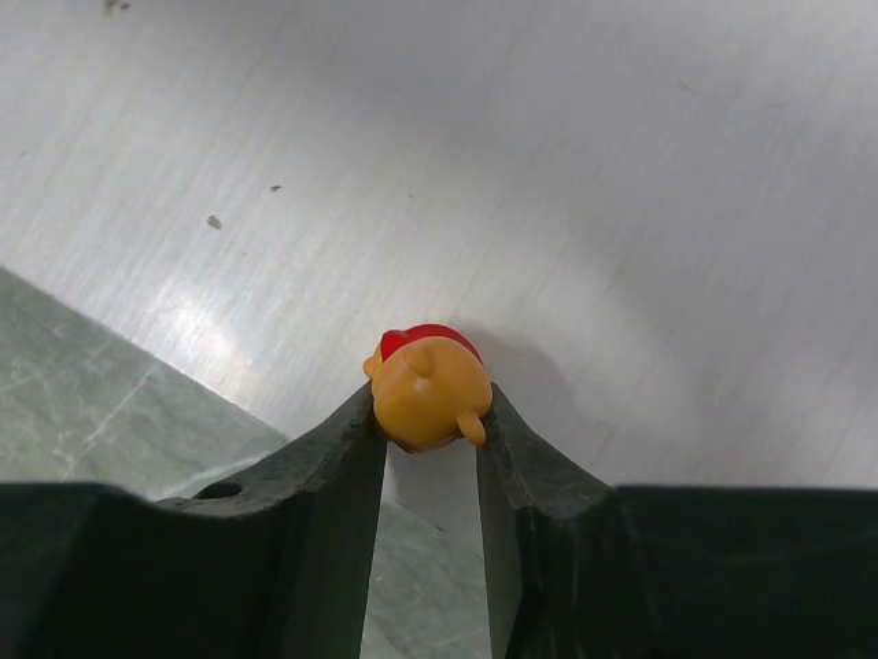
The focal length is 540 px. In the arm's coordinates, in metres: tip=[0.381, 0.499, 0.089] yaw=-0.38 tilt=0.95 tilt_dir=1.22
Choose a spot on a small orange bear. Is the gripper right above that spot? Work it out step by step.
Small orange bear: pixel (431, 383)
Going straight down, the gripper lands at: (430, 393)
Offset right in the picture: about 0.004 m
Offset up in the picture: about 0.005 m
Picture right, in the arm's axes = (cos(yaw), sin(yaw)) = (cos(-0.38), sin(-0.38)) = (0.929, -0.371)
Picture up, in the arm's axes = (-sin(yaw), cos(yaw)) = (0.371, 0.929)
Move = offset right * picture right + offset up * picture up = 0.004 * (0.929, -0.371) + 0.005 * (0.371, 0.929) = (0.006, 0.003) m
Target = tip + move = (0.381, 0.499) + (0.006, 0.003) = (0.387, 0.502) m
Length of the move = sqrt(0.006^2 + 0.003^2) = 0.007 m
Lined up (within 0.02 m)? 0.007 < 0.02, so yes
